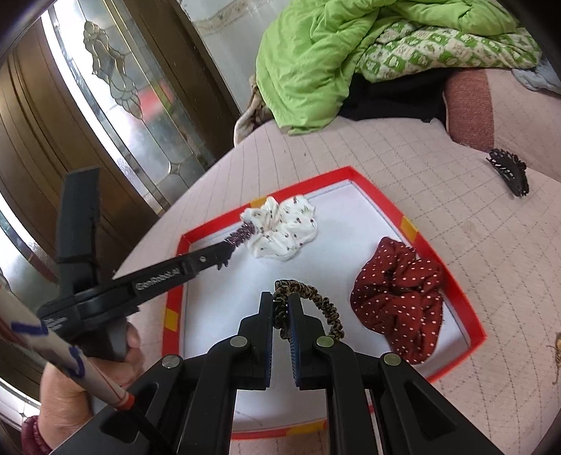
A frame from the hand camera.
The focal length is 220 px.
<question>Where along the depth axis is the white cherry-print scrunchie near (284, 228), counting from the camera in m? A rough figure will do.</question>
<answer>0.22 m.</answer>
<question>Is the dark red dotted scrunchie near (398, 299) further away from the camera than pixel (347, 217)? (yes/no)</question>
<answer>No.</answer>
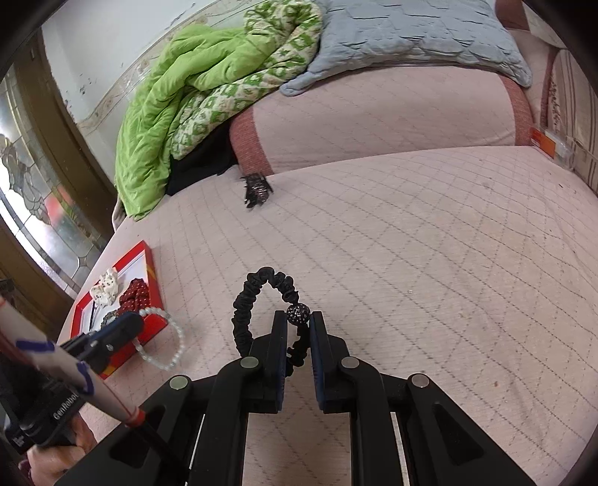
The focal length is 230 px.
<question>Where along the depth axis is pixel (279, 297), counting from the camera in m? A rough figure will do.</question>
<answer>0.25 m.</answer>
<question>Is pixel (304, 277) further away from the camera than the green quilt near (168, 97)? (yes/no)</question>
<answer>No.</answer>
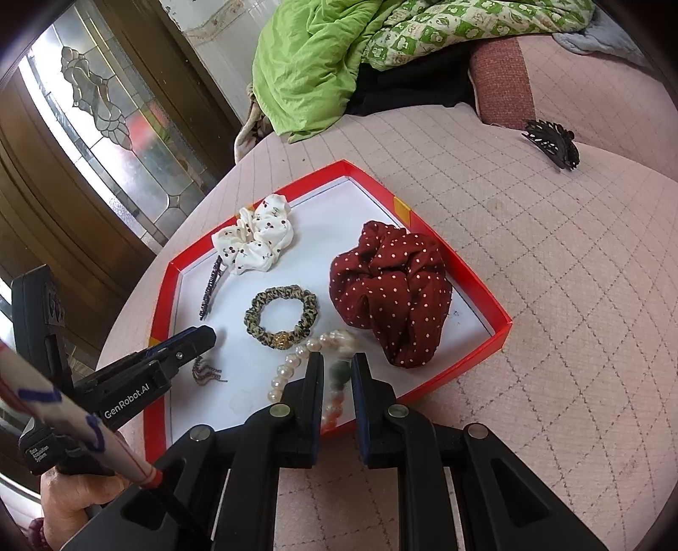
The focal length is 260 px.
<question>Where along the depth axis is the white dotted scrunchie near (254, 240), counting from the camera in m? A rough figure will do.</question>
<answer>0.24 m.</answer>
<question>Is the purple beaded hair clip near (211, 288) further away from the camera than the dark red dotted scrunchie near (392, 293)? (yes/no)</question>
<answer>Yes.</answer>
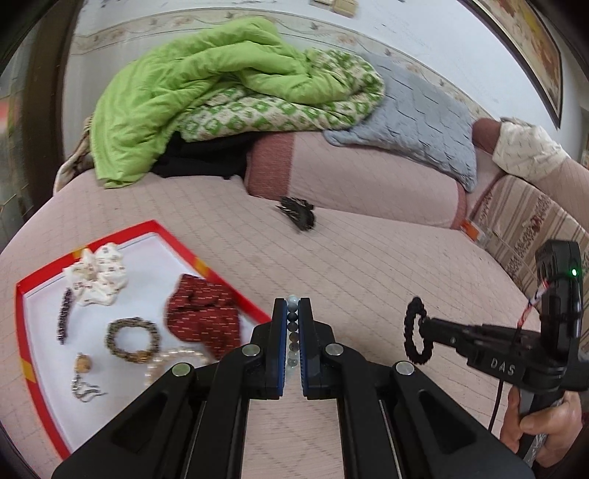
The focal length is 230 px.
<question>Where along the depth axis is the white scrunchie near (99, 275), counting from the camera in m? A rough figure will do.</question>
<answer>0.19 m.</answer>
<question>Is pixel (362, 378) further away from the camera than the dark red scrunchie near (202, 316)? (yes/no)</question>
<answer>No.</answer>
